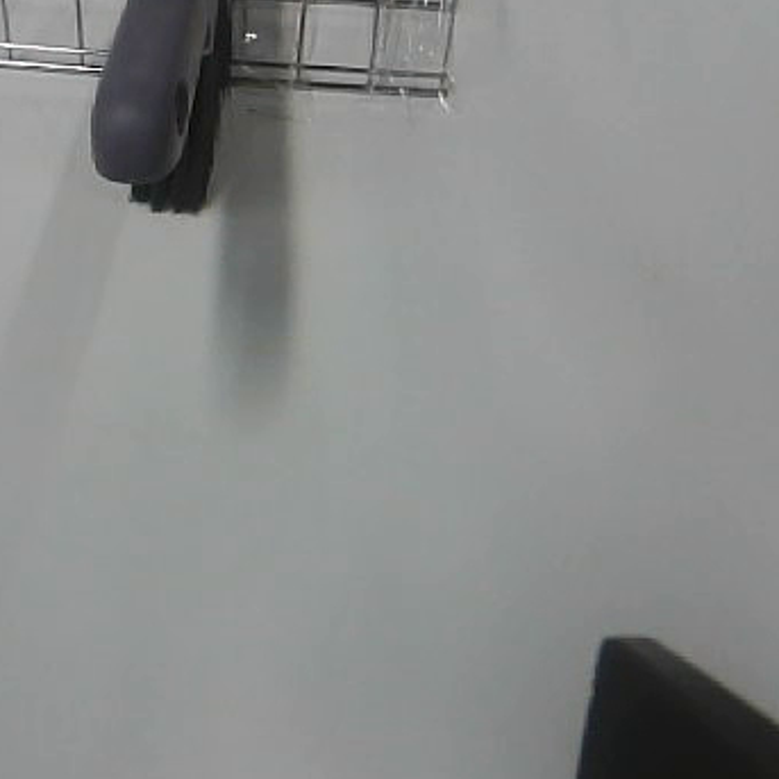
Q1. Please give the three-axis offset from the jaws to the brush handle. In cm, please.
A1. 1.6 centimeters left, 6.4 centimeters up and 29.1 centimeters forward.

